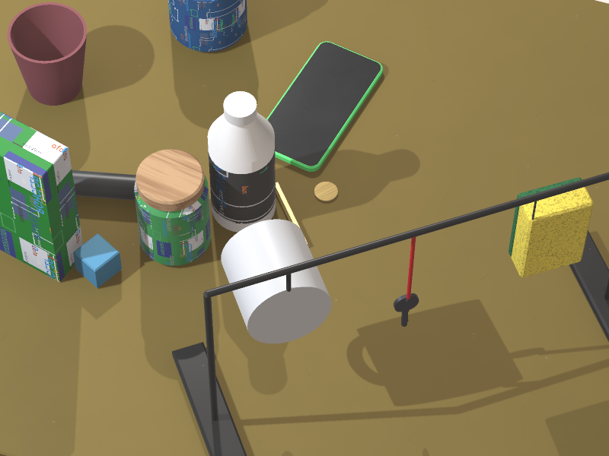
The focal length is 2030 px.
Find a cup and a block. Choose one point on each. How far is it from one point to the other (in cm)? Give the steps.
Cup: at (49, 51), depth ≈ 204.3 cm
Block: at (97, 261), depth ≈ 188.8 cm
Offset across the image ≈ 21.8 cm
Depth offset = 204.3 - 188.8 = 15.5 cm
Straight-line distance = √(offset across the image² + depth offset²) = √(21.8² + 15.5²) = 26.7 cm
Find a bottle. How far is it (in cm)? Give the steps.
Pixel: (241, 164)
Opposite edges: (209, 162), (274, 160)
Apparent size = √((274 - 209)² + (162 - 160)²) = 65 px
Physical size ≈ 6.0 cm
Distance from the camera = focal length · physical size / apparent size = 2030 · 6.0 / 65 = 187.4 cm
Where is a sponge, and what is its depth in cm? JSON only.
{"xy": [550, 230], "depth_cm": 175.1}
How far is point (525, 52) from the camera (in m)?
2.072
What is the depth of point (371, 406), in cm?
183.8
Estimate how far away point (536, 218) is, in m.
1.730
